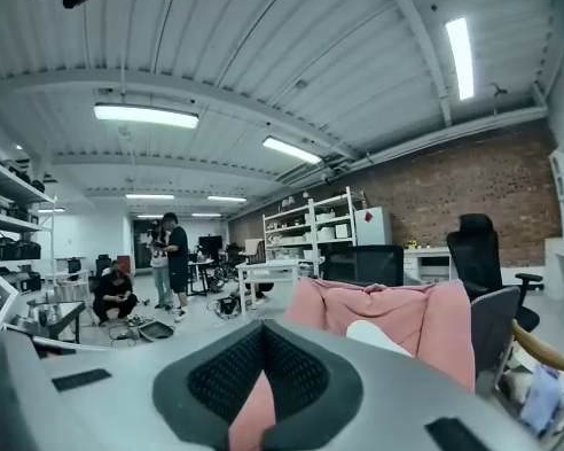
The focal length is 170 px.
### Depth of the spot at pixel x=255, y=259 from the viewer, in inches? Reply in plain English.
The spot at pixel x=255, y=259 is at a depth of 85.2 in.

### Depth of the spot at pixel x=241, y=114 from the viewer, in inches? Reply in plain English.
The spot at pixel x=241, y=114 is at a depth of 84.7 in.

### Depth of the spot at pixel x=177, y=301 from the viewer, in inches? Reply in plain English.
The spot at pixel x=177, y=301 is at a depth of 107.9 in.

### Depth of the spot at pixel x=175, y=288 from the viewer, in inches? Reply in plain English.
The spot at pixel x=175, y=288 is at a depth of 84.2 in.

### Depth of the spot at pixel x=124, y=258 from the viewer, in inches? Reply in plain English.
The spot at pixel x=124, y=258 is at a depth of 160.9 in.

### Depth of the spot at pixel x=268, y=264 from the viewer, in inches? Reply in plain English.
The spot at pixel x=268, y=264 is at a depth of 82.2 in.

